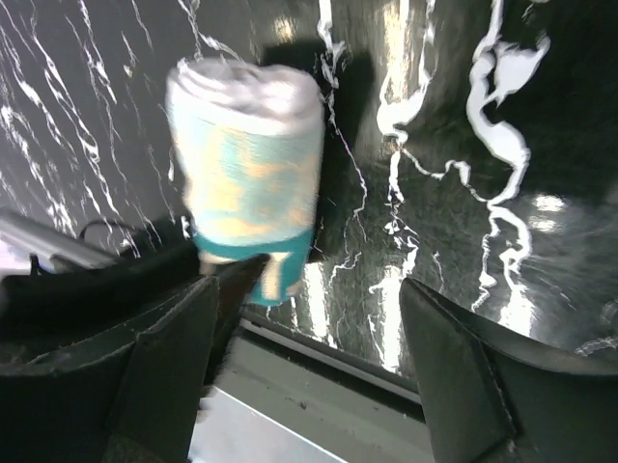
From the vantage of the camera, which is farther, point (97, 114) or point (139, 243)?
point (139, 243)

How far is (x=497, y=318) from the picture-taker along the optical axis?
19.6 cm

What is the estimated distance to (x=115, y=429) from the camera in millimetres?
71

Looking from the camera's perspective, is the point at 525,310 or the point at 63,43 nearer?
the point at 525,310

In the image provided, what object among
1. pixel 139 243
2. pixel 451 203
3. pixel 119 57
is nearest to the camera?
pixel 451 203

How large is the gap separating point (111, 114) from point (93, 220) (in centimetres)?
16.9

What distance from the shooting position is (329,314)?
0.891ft

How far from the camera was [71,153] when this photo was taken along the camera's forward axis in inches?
13.97

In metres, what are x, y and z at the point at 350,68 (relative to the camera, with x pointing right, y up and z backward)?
(0.017, 0.075, -0.169)

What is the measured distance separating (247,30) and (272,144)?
7.8 cm

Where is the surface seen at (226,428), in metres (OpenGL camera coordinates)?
(-0.123, -0.274, -0.532)

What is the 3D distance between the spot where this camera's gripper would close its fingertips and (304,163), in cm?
5.3

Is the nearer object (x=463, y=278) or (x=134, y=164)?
(x=463, y=278)

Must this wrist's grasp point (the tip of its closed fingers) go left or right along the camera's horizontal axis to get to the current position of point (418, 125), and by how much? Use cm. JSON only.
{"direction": "right", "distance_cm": 4.8}

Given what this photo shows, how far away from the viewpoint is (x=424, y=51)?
14.9 centimetres

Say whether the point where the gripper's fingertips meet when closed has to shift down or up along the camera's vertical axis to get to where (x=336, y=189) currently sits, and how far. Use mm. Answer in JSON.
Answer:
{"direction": "up", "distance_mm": 45}

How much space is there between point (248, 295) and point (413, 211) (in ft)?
0.334

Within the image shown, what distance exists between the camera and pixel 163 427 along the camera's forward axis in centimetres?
9.4

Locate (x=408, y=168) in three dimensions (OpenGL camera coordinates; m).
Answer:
(0.045, 0.032, -0.179)

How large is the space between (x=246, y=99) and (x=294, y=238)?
0.253 ft

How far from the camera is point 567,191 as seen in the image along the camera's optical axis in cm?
14.8

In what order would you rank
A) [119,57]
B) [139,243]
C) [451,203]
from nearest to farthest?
[451,203] < [119,57] < [139,243]

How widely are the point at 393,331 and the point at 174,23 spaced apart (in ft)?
0.736

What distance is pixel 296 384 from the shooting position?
34.8 centimetres

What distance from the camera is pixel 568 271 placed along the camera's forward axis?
0.164 metres

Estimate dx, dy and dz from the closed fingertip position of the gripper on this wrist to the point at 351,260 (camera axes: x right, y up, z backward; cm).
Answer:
(2.6, 0.4, -8.2)

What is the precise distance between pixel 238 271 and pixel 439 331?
4.72 inches
